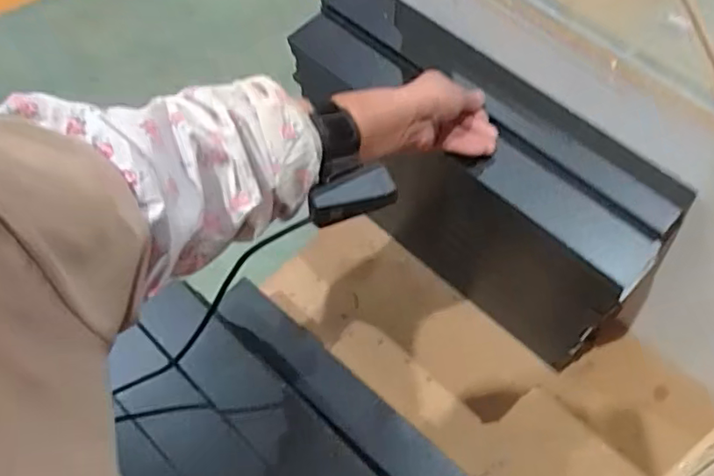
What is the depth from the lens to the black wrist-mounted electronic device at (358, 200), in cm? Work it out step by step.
Opposite edges: (308, 210), (395, 184)
Actual span across the view ≈ 7.4 cm
Span in the image = sqrt((395 - 308)^2 + (210 - 184)^2) = 91 px
Focal length ≈ 580 px
Distance from the camera = focal length * actual span / span in the image = 580 * 7.4 / 91 = 47.2 cm
